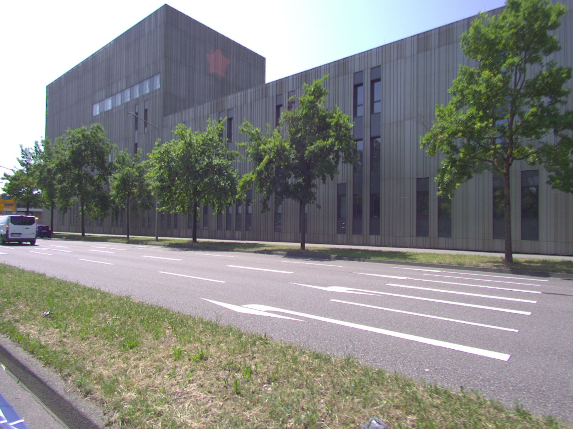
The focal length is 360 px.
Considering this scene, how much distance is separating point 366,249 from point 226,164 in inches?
432

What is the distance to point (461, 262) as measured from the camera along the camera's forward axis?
1424 centimetres

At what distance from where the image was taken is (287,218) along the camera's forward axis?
2956cm

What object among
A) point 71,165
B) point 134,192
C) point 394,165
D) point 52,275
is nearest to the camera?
point 52,275

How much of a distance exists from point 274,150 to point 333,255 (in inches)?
239

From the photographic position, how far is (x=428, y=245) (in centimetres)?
2264

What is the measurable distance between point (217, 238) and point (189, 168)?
11965 millimetres

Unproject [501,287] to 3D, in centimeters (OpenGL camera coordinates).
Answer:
(544, -180, -932)

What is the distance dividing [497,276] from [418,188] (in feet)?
39.6

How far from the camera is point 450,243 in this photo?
21.9m

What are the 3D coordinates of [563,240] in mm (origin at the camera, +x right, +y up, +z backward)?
(13934, -1266, -18664)

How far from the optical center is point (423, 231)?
2282cm

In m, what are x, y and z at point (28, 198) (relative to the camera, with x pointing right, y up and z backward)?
(-35.42, 2.12, -47.60)

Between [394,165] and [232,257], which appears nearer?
[232,257]

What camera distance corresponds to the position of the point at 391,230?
24.1 metres

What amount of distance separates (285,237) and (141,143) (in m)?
25.7

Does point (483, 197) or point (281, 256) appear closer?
point (281, 256)

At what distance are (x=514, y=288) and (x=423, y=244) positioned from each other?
14.0 meters

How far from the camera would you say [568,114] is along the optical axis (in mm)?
12438

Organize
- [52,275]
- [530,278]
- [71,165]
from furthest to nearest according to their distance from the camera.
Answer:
1. [71,165]
2. [530,278]
3. [52,275]

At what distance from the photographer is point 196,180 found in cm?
2431

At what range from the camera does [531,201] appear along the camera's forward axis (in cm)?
1968

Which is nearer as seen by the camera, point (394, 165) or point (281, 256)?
point (281, 256)
